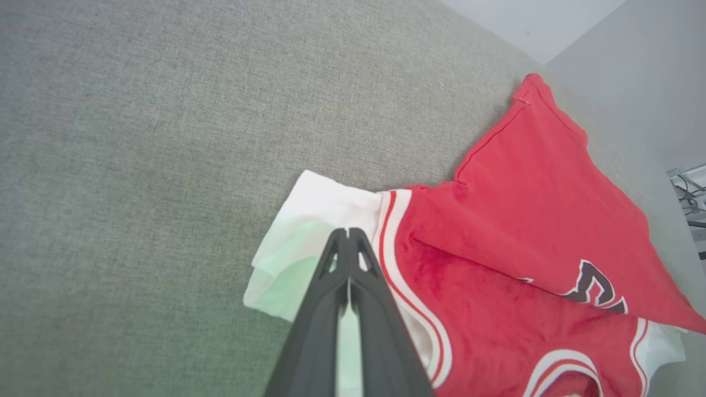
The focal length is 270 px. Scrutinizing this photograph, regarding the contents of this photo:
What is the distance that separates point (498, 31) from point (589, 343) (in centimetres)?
58.5

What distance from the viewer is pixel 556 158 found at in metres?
0.27

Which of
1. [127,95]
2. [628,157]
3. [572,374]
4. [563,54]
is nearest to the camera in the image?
[127,95]

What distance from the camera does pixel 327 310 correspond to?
0.07 metres

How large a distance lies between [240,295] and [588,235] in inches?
12.25

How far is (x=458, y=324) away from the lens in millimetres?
165

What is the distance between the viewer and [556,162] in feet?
0.86

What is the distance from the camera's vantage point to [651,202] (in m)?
0.35

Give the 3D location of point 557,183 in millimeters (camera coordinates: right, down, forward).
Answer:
(197, -5, 255)

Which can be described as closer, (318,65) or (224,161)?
(224,161)

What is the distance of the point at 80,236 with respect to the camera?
0.12 metres

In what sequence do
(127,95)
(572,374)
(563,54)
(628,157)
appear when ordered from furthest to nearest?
1. (563,54)
2. (628,157)
3. (572,374)
4. (127,95)

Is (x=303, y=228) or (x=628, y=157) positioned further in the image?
(x=628, y=157)

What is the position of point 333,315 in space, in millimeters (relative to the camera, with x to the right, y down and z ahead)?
(-4, 31, 67)

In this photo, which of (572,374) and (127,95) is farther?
(572,374)

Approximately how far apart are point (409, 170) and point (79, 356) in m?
0.20

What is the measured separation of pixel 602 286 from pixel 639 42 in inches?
28.92

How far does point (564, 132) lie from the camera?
287 millimetres

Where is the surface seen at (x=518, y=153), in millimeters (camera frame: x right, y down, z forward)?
(150, -32, 242)

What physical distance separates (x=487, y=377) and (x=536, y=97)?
0.27 meters

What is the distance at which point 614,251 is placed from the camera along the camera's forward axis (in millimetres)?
268

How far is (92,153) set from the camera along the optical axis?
0.13m

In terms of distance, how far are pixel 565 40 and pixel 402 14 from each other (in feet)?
1.72
